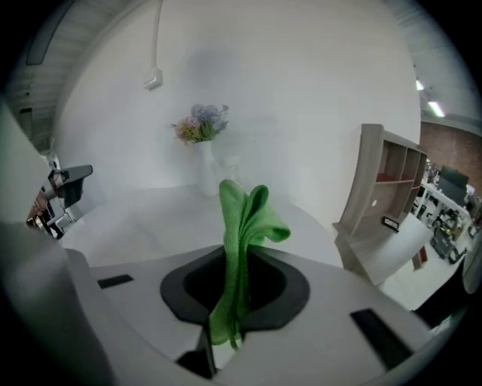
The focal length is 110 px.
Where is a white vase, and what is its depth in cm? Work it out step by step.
Location: (208, 185)
Endpoints: (204, 142), (208, 196)
Apparent size = sqrt((208 - 204)**2 + (196 - 142)**2) = 54 px
Physical size ~ 19.5 cm
Depth = focal length * physical size / apparent size = 110 * 19.5 / 54 = 39.7 cm
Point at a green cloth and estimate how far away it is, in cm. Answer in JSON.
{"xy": [250, 222], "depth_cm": 10.3}
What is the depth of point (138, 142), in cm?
48.7
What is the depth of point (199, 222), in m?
0.300
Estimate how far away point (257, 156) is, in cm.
48.5
